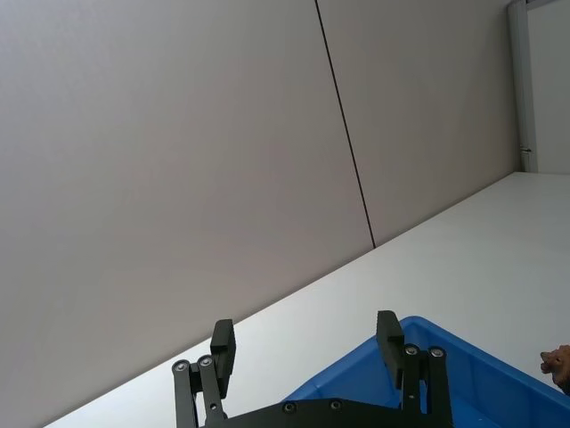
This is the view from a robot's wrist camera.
Query: How far is pixel [460, 267] from me, looking through this camera?
(1) 1127 millimetres
(2) 522 millimetres
Result: (2) 522 millimetres
Query: Hey, which is nearer the camera, pixel [191, 328] or pixel [499, 141]?
(1) pixel [191, 328]
(2) pixel [499, 141]
Result: (1) pixel [191, 328]
Query: Taking depth into account, what's the distance between pixel [499, 141] and pixel [121, 392]?
(1) 813 millimetres
(2) 425 millimetres
Result: (1) 813 millimetres
Query: For pixel [107, 331] and pixel [351, 289], which is farther from the camera?
(1) pixel [107, 331]
(2) pixel [351, 289]
Result: (2) pixel [351, 289]
Query: Estimate the camera's range to pixel [121, 392].
(1) 260 millimetres
(2) 443 millimetres
Result: (2) 443 millimetres
Query: Q: distance between pixel [191, 328] and pixel [351, 289]?
(1) 241 millimetres
(2) 492 millimetres
Result: (1) 241 millimetres
Query: depth of pixel [145, 168]
(1) 451 millimetres
(2) 264 millimetres
Result: (1) 451 millimetres
